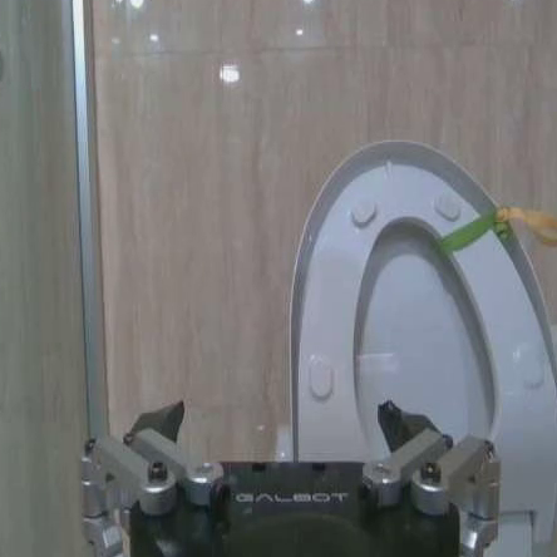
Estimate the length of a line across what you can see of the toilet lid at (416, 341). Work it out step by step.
Real span ≈ 37.5 cm
Endpoints: (291, 341), (550, 341)
Span in pixels = 550 - 291 = 259 px
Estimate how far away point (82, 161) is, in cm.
90.2
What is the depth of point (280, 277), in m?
0.94
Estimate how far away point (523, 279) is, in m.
0.61
